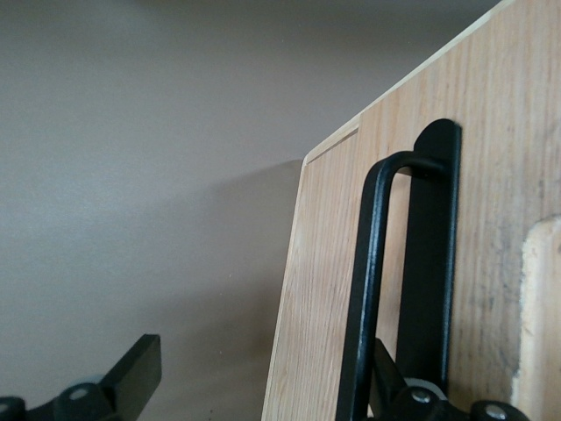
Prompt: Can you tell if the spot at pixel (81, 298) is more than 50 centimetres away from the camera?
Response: no

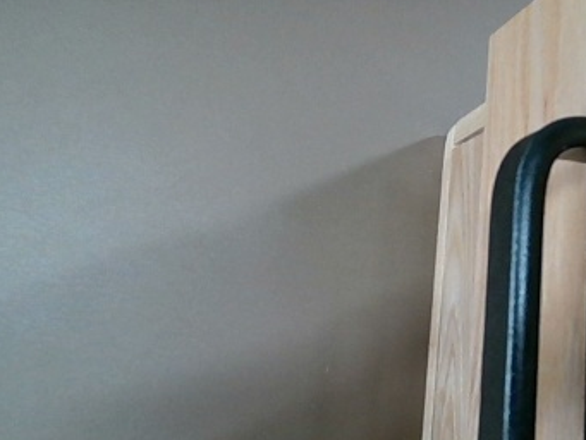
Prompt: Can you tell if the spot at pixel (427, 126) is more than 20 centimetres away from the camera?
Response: yes

